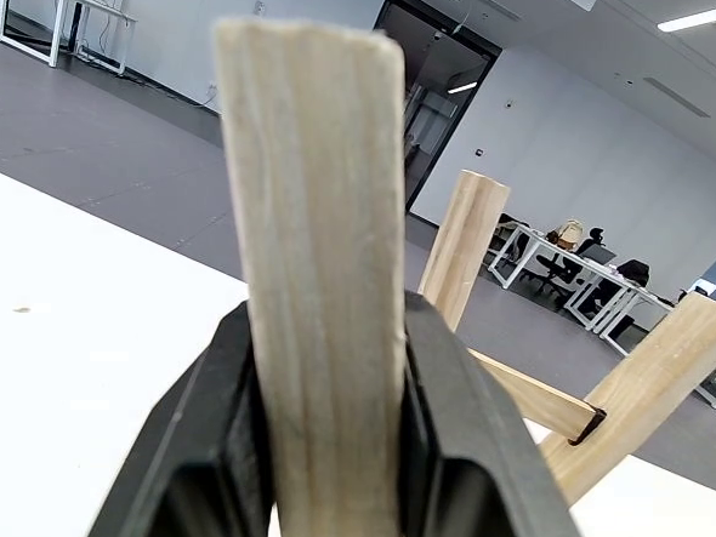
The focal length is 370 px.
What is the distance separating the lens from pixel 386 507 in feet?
0.215

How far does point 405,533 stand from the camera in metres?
0.065

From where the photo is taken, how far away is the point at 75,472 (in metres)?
0.185

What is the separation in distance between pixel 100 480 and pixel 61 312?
0.461ft

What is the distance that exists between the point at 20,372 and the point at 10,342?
1.11 inches

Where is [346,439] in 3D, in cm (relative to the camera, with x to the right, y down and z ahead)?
(-0.2, 3.0, 6.2)

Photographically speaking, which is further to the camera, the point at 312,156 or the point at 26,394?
the point at 26,394

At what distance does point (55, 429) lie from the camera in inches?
7.81

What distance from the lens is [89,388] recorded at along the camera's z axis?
229mm

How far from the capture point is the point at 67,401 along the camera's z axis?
8.48 inches

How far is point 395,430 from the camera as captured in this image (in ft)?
0.202

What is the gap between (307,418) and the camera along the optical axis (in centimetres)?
6.1

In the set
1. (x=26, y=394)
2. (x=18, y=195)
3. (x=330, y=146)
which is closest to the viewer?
(x=330, y=146)

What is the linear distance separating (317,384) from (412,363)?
0.017 metres

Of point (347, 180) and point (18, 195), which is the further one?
point (18, 195)

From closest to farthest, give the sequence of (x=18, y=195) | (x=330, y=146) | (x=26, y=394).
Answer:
1. (x=330, y=146)
2. (x=26, y=394)
3. (x=18, y=195)

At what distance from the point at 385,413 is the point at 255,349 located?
24mm

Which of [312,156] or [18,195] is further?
[18,195]

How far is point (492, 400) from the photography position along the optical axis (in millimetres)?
56

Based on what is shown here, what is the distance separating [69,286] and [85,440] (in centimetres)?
14.6

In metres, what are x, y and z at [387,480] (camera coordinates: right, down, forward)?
(0.005, 0.038, 0.064)

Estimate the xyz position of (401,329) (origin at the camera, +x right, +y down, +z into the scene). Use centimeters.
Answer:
(0.7, 1.0, 6.0)

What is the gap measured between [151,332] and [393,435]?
28.7 cm
